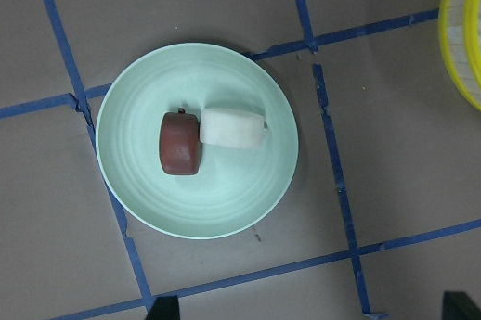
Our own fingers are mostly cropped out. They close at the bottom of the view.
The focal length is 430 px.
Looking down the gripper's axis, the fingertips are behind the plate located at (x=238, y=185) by 30.1 cm.
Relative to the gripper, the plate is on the left.
